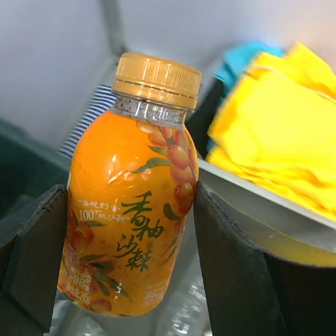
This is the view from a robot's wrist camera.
What is the real-world size of the small orange bottle at <128, 183> at its longest, in centimetres? Return JSON.
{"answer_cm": 11.2}
Find the depth of the small orange bottle at <128, 183>. (Unit: centimetres) Return JSON.
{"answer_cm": 11.7}
the small orange bottle at <128, 183> how wide
(Unit: centimetres) Return JSON.
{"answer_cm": 5.5}
